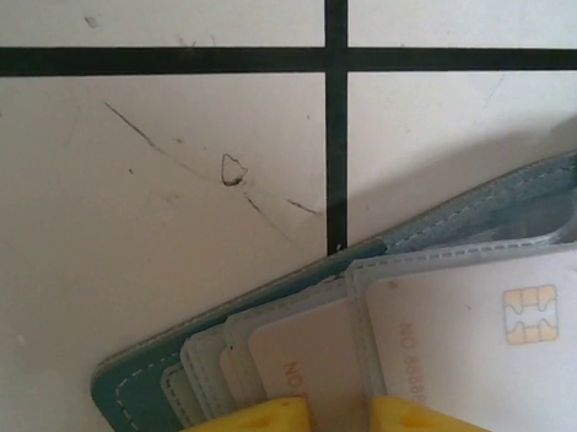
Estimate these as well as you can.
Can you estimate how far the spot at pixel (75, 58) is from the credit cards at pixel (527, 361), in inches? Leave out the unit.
3.5
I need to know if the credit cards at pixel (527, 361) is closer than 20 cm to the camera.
Yep.
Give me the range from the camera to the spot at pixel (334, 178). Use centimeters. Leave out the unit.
8.6
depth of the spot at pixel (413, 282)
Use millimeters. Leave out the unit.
81
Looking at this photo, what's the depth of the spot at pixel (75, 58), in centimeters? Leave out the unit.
7.3
